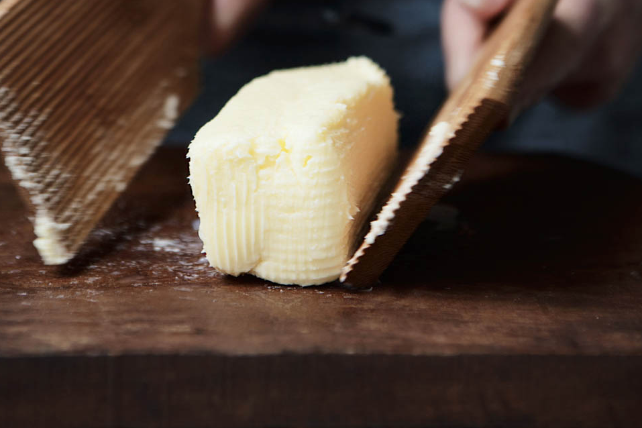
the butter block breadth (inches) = 2.6
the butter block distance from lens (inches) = 19.3
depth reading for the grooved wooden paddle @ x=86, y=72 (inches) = 21.7
